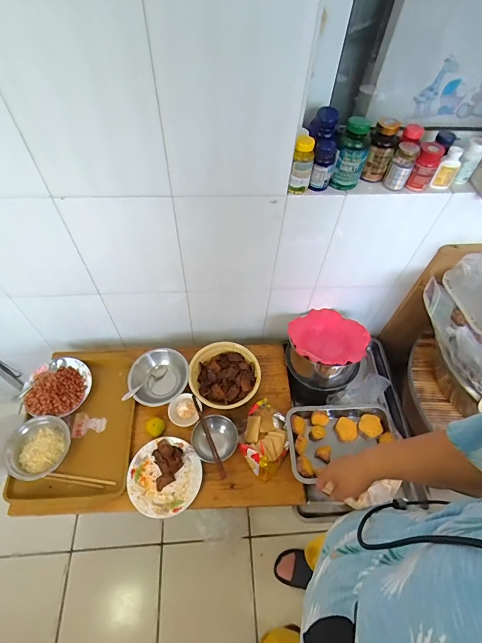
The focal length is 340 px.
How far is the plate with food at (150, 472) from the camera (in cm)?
94.4
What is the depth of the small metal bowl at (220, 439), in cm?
97.9
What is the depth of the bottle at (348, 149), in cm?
73.5
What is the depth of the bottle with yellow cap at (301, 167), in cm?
73.4
